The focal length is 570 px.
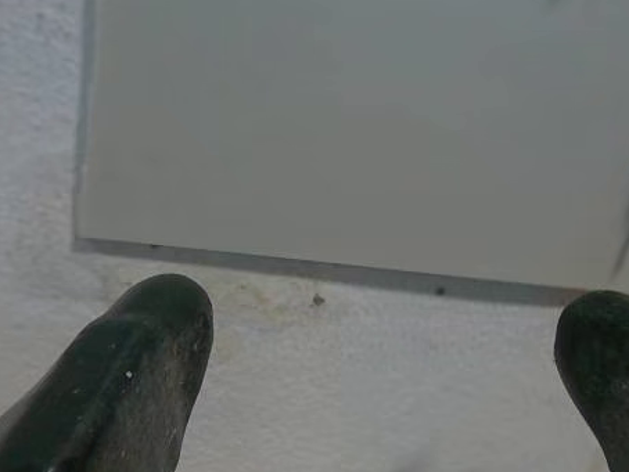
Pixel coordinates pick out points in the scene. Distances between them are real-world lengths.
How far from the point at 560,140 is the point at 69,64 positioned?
176mm

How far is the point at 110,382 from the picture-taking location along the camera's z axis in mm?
66

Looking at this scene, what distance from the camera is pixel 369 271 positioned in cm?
22.7

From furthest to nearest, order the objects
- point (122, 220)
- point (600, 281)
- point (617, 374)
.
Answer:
point (600, 281), point (122, 220), point (617, 374)

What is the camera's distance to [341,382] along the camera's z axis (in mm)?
246

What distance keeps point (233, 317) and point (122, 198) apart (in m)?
0.062

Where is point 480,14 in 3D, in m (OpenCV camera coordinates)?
(0.057, -0.076, 0.195)

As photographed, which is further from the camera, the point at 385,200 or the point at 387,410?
the point at 387,410

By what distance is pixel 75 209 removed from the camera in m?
0.198

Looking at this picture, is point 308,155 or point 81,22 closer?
point 81,22

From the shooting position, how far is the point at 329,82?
7.67 inches

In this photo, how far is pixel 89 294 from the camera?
0.210 meters

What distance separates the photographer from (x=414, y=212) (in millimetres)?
219

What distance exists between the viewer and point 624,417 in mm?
78

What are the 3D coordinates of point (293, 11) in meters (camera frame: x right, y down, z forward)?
(-0.007, -0.072, 0.185)

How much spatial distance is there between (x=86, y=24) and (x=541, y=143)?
16.4cm

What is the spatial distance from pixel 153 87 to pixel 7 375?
0.123 meters

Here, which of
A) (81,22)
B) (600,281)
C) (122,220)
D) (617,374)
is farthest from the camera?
(600,281)

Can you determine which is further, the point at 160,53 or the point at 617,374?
the point at 160,53

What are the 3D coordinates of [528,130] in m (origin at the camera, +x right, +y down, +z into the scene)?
(0.082, -0.040, 0.213)

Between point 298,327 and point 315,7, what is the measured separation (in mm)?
120

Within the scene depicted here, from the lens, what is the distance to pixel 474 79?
0.202 m

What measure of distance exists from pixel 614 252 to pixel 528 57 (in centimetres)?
9.8
